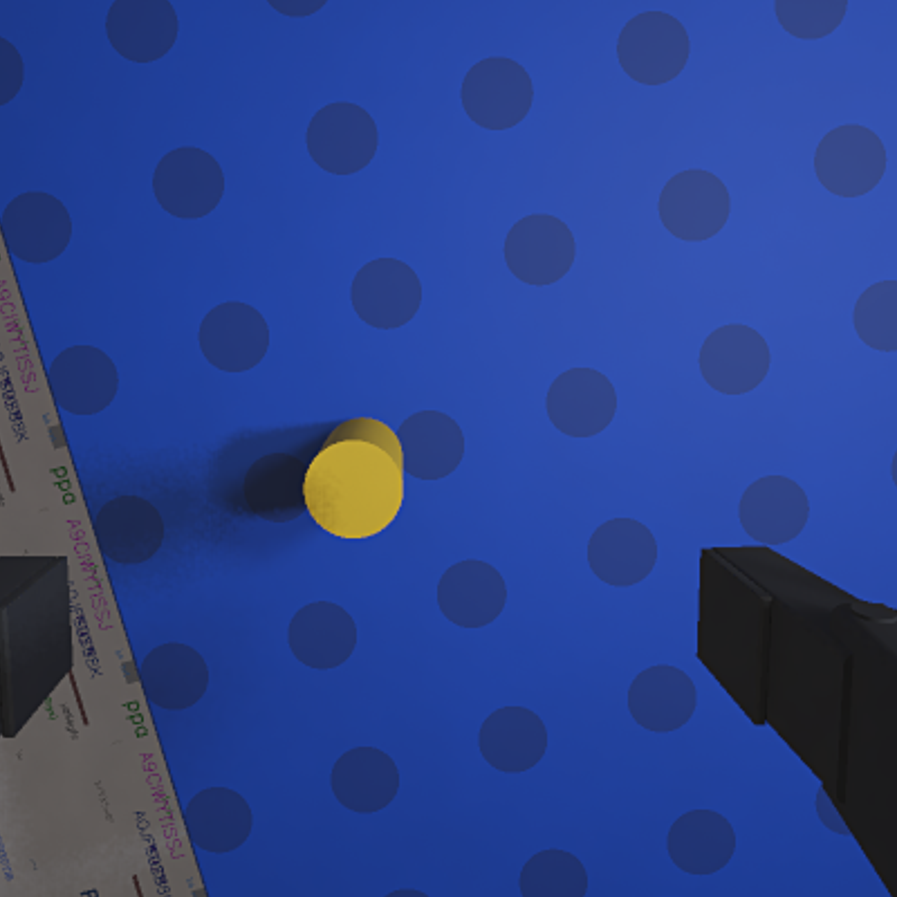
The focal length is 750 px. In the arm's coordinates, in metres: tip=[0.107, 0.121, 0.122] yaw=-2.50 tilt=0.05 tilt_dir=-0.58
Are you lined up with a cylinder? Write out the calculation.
Cylinder: at (355, 478)
Spot straight below the gripper: (393, 470)
Gap right in the picture ≈ -0.011 m
Gap up in the picture ≈ -0.002 m
Picture right, in the arm's axes = (cos(yaw), sin(yaw)) = (cos(-2.50), sin(-2.50)) = (-0.801, -0.598)
Picture up, in the arm's axes = (-sin(yaw), cos(yaw)) = (0.598, -0.801)
Move = gap right * picture right + gap up * picture up = -0.011 * (-0.801, -0.598) + (-0.002) * (0.598, -0.801) = (0.008, 0.008) m
New position = tip + move = (0.107, 0.121) + (0.008, 0.008) = (0.115, 0.129) m
Distance to move = sqrt(0.008^2 + 0.008^2) = 0.011 m
Lined up (within 0.02 m)? 0.011 < 0.02, so yes
